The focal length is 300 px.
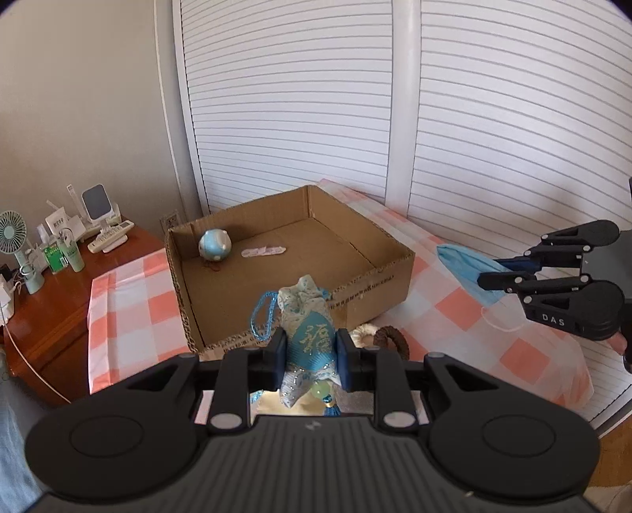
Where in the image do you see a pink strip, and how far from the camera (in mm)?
[264,251], 433 mm

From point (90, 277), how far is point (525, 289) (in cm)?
72.6

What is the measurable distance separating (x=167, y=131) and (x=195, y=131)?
0.106 m

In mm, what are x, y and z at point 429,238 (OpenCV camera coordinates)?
(192, -41, 462)

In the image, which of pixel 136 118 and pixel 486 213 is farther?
pixel 136 118

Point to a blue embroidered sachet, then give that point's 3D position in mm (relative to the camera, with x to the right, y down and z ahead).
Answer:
[310,332], at (-1, 31, 129)

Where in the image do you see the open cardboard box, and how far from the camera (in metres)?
(379, 272), 0.290 metres

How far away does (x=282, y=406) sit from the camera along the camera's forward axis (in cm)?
26.0

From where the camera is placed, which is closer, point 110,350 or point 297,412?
point 297,412

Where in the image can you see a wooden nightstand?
(47,312)

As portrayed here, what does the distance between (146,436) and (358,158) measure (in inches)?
24.53

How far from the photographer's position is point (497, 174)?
40.9 cm

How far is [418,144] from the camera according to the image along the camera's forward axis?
47.0 centimetres

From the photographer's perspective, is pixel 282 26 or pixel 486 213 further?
pixel 282 26

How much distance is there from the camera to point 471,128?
0.396 m

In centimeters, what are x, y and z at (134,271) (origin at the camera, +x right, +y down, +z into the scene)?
(-29.8, 1.4, 43.0)

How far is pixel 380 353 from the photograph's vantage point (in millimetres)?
95

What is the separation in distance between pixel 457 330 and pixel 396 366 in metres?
0.279

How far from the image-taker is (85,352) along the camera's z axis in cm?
45.6

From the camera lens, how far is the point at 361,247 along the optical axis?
41.0 cm

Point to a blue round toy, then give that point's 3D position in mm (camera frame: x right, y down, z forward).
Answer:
[213,246], at (-138, -24, 395)

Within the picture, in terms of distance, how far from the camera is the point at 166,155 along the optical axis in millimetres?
888
